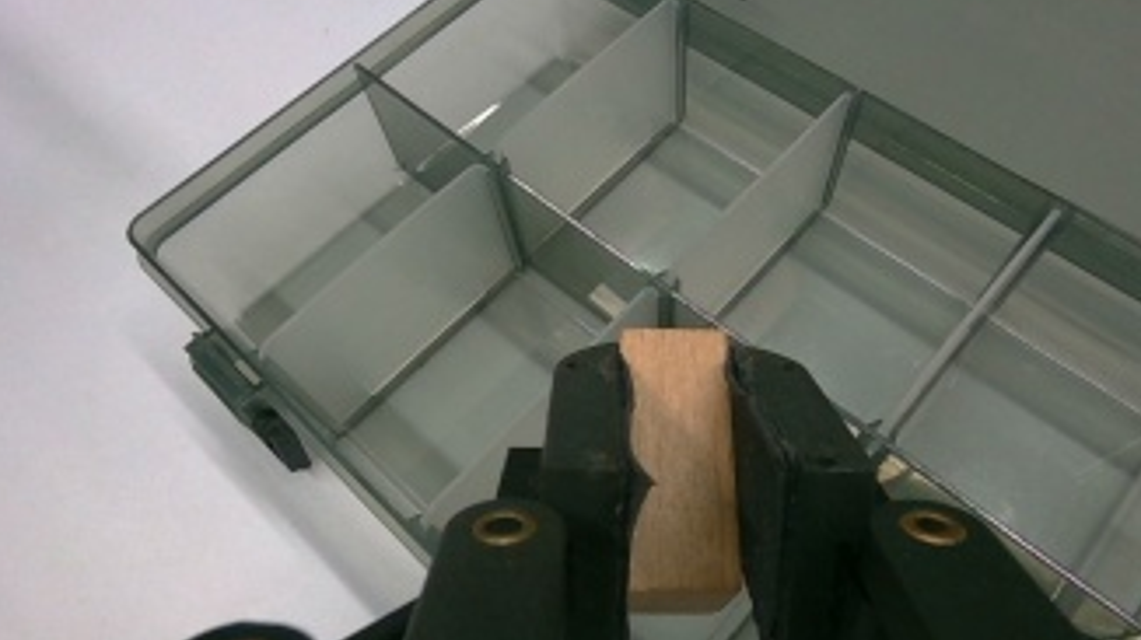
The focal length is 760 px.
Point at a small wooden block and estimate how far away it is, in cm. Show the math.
Pixel: (680, 505)
Edges: (676, 331), (688, 615)
Size in the image = √((688 − 676)² + (615 − 331)²) = 284 px
Actual size ≈ 3.4 cm
Distance from the camera = focal length × actual size ÷ size in the image = 760 × 3.4 ÷ 284 = 9.1 cm
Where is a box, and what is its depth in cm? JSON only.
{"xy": [215, 274], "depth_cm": 18.0}
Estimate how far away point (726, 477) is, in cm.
9.0
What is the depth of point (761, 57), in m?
0.175
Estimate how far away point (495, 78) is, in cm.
21.6
